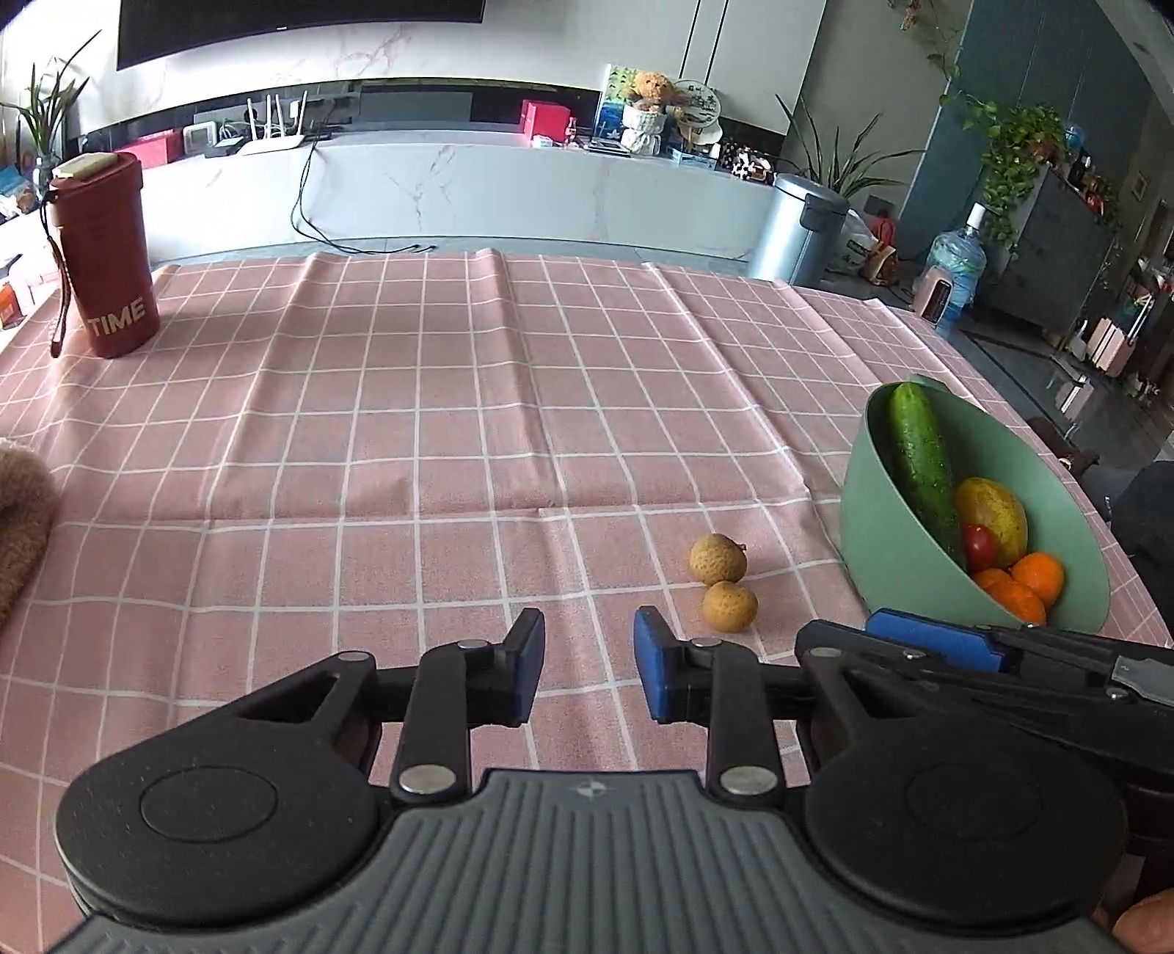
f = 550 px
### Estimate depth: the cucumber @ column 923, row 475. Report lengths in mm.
266 mm

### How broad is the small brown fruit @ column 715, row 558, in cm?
2.8 cm

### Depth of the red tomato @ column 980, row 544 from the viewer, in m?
0.259 m

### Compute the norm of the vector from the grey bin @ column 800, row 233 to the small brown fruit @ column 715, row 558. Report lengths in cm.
153.1 cm

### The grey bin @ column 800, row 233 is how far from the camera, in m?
1.425 m

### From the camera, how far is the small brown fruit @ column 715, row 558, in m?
0.254 m

